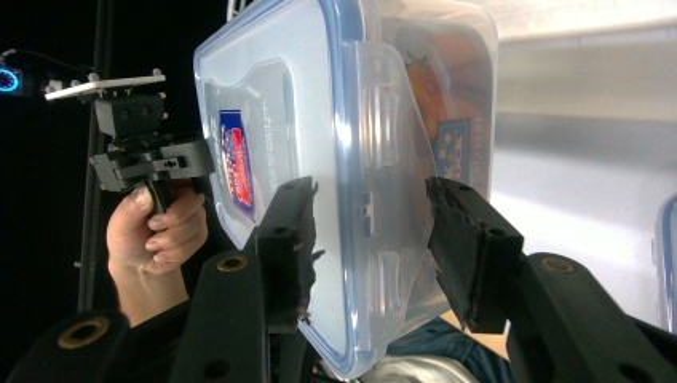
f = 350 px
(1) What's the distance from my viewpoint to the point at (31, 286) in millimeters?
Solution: about 1068 mm
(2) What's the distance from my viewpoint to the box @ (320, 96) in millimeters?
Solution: about 95 mm
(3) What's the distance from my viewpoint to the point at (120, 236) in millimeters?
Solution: about 302 mm
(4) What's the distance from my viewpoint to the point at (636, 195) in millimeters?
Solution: about 277 mm
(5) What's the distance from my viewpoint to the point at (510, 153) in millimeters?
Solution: about 363 mm
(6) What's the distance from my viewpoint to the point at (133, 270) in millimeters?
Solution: about 334 mm
